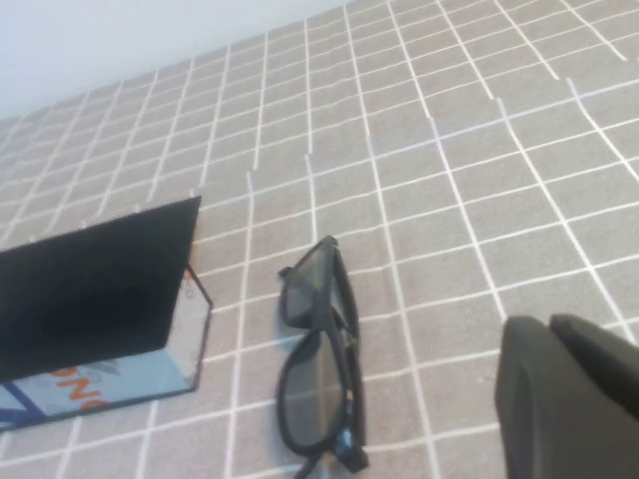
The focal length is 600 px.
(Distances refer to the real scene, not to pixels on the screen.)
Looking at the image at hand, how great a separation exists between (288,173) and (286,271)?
0.122 m

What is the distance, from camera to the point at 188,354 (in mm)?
339

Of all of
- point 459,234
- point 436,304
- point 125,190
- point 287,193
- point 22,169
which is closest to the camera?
point 436,304

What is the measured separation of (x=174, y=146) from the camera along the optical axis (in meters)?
0.598

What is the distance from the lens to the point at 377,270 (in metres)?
0.365

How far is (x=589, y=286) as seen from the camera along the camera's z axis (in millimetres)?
309

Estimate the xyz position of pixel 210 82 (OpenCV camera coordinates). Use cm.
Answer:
(-11.7, -19.1, 70.0)

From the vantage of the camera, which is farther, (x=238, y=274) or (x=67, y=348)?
(x=238, y=274)

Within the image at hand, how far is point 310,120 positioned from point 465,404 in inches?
13.09

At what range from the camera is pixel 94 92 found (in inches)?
31.84

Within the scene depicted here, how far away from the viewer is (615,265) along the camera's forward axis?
0.314 metres

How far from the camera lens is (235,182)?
0.501m

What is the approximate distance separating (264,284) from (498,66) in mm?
285

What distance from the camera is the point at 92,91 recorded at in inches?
32.12

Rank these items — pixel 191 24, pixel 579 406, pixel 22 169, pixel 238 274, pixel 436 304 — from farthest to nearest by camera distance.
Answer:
pixel 191 24
pixel 22 169
pixel 238 274
pixel 436 304
pixel 579 406

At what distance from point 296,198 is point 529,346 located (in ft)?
1.180

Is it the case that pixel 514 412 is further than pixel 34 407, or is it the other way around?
pixel 34 407

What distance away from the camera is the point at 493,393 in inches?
10.98

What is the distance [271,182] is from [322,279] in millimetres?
175

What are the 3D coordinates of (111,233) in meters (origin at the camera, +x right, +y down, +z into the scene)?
(-0.135, -0.009, 0.408)

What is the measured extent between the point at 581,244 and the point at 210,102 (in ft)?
1.449

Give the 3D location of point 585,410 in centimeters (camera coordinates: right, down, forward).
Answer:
(3.7, 2.2, 8.1)

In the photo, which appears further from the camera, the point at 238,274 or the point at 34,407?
the point at 238,274
